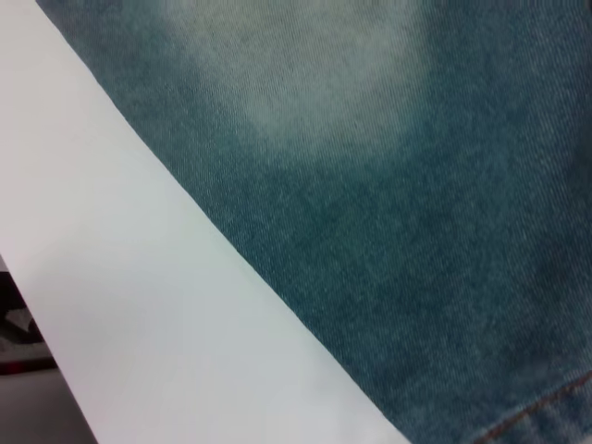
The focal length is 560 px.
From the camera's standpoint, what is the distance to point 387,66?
0.219 meters

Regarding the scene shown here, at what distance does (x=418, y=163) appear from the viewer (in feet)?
0.690

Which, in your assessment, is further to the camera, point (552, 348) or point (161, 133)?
point (161, 133)

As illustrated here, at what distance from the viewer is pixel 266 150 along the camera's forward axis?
0.237 m

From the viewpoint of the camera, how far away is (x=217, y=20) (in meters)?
0.255

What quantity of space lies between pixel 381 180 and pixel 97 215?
0.472 feet

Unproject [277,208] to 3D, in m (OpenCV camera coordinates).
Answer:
(-0.010, -0.006, 0.232)

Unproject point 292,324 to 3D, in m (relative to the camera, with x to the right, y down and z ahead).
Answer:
(-0.004, 0.041, 0.226)

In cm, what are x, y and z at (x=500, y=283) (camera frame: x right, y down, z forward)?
(6.8, 2.0, 19.2)

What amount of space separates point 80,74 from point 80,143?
36 millimetres

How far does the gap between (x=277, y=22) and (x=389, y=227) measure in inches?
4.04

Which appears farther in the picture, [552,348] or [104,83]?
[104,83]

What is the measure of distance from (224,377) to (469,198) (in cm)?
12.4

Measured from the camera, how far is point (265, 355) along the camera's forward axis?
0.230m

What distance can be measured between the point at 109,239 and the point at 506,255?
0.180 meters

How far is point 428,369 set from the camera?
0.200 metres

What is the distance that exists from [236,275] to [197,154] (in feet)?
0.188

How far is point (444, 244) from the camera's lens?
20.3 centimetres

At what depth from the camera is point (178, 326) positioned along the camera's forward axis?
24.9 cm

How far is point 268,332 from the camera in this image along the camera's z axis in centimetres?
23.0

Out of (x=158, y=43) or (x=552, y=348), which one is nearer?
(x=552, y=348)
